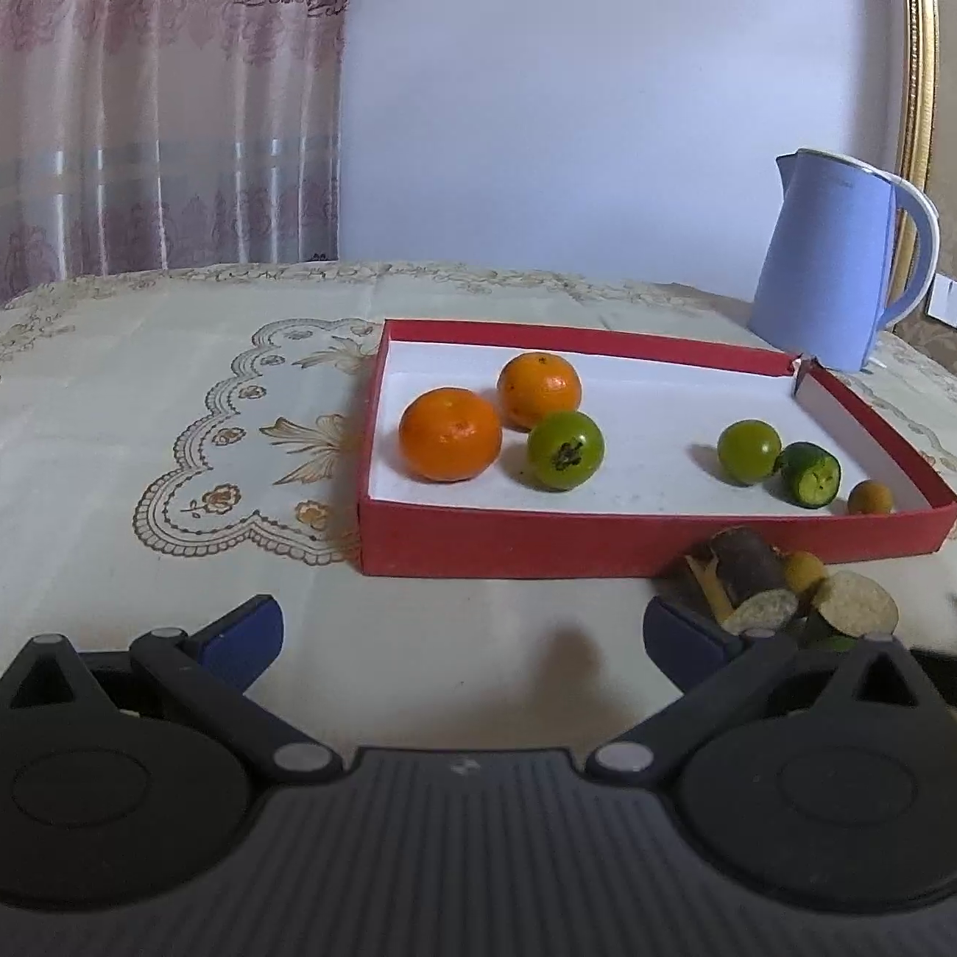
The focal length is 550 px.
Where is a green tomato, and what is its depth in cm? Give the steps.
Pixel: (563, 447)
Edge pixels: (565, 411), (565, 489)
Span in pixels = 489 − 411 = 78 px
Real span ≈ 3.4 cm
Depth = focal length × real span / span in pixels = 550 × 3.4 / 78 = 24.0 cm
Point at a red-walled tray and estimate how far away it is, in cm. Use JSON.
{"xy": [662, 397], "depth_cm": 34.3}
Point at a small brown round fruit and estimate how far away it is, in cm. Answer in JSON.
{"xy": [870, 496], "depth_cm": 23.2}
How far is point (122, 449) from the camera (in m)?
0.24
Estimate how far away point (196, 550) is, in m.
0.19
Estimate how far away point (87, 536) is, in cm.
19.0
